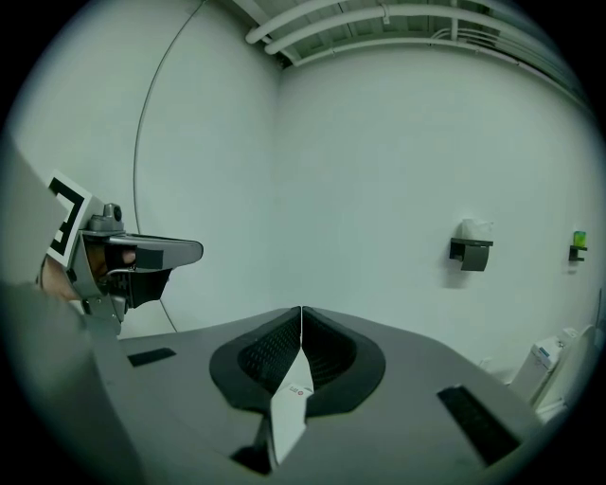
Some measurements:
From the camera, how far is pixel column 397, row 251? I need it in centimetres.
Roughly 61.5cm.
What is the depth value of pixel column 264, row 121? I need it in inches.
That's 31.8in.
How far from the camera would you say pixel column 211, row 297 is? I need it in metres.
0.581m, roughly.
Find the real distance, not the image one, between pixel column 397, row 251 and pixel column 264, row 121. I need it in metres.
My estimate is 1.144m.
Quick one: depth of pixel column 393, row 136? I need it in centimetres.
The camera is 56.6cm from pixel column 393, row 136.
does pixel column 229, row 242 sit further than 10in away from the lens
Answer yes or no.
Yes
